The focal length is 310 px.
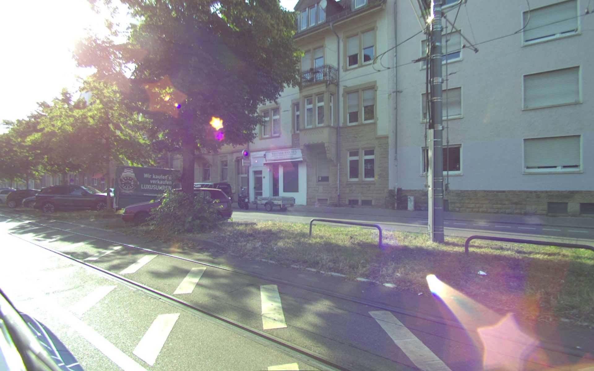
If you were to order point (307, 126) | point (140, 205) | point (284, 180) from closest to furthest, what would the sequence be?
point (140, 205) → point (307, 126) → point (284, 180)

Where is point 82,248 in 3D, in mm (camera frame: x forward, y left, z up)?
(7811, 5309, -1565)

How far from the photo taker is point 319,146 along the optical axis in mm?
21204

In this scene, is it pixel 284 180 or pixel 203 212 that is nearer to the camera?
pixel 203 212

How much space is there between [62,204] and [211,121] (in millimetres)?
14179

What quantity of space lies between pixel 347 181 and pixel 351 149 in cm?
201

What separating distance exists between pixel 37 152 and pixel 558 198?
2783 centimetres

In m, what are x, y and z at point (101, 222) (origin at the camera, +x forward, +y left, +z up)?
(13.63, 8.42, -1.62)

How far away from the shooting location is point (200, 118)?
8880 mm

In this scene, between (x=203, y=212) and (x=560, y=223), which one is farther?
(x=560, y=223)

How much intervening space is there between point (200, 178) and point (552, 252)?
27633 millimetres

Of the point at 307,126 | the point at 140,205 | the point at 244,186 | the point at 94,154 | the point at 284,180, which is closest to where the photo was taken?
the point at 140,205

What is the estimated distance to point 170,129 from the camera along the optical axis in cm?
961

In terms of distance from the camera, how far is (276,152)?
23578 mm

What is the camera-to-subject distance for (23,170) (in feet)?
86.5

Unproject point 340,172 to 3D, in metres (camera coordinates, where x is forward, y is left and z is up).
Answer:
(20.21, -3.13, 0.75)

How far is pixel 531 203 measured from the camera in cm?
1406

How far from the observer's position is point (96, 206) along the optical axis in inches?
720

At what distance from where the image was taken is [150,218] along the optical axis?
1112cm

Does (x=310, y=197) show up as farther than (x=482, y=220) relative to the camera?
Yes

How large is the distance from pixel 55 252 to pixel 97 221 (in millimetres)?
7180

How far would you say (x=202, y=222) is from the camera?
870 cm

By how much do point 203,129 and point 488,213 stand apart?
13756 millimetres
